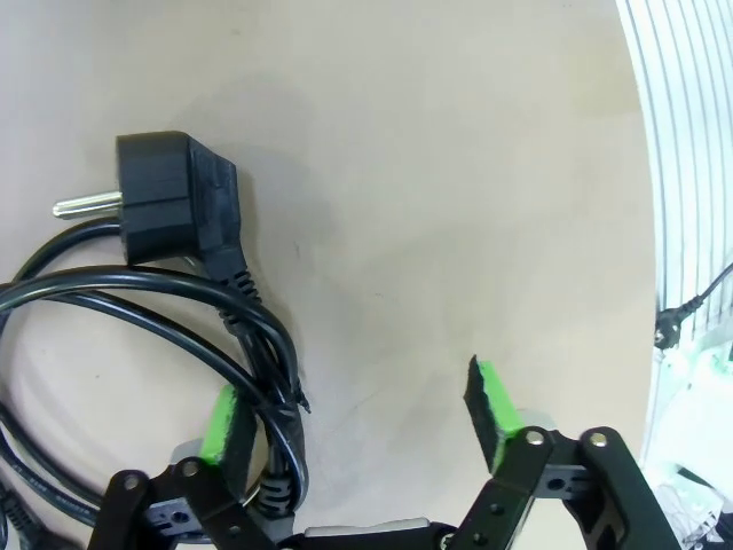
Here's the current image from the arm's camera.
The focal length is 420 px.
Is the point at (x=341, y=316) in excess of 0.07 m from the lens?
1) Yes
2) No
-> 1
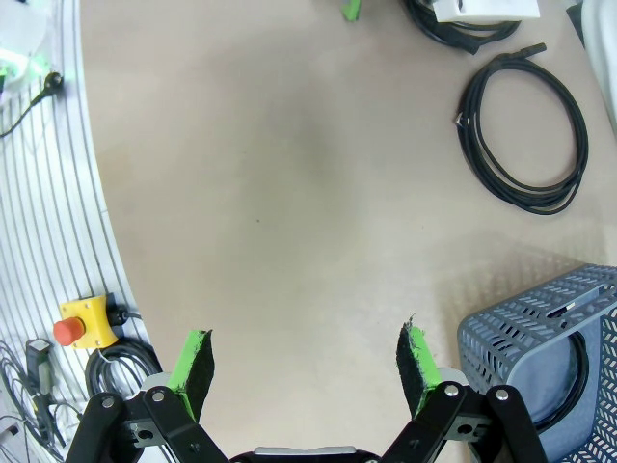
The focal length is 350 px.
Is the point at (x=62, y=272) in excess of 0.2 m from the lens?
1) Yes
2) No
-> 1
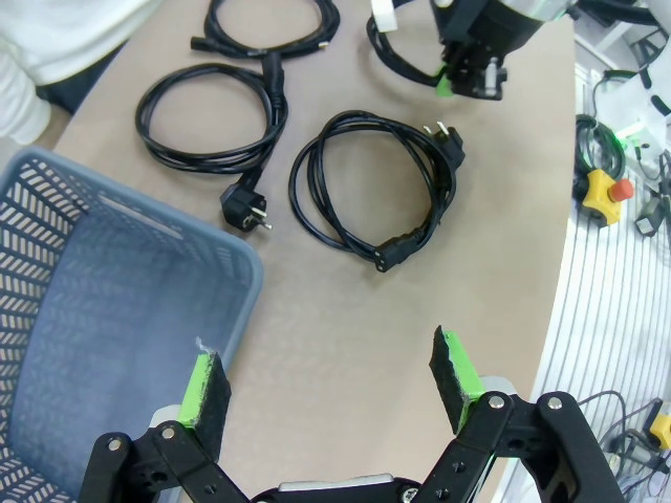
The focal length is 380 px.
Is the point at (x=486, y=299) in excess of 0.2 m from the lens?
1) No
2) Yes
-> 2
